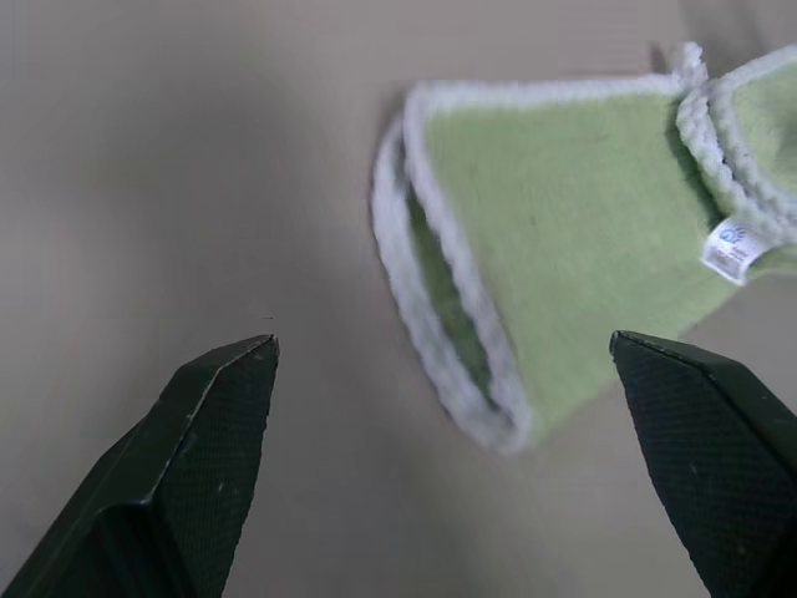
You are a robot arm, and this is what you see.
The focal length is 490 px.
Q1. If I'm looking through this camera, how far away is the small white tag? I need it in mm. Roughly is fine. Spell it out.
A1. two hundred twenty-six millimetres

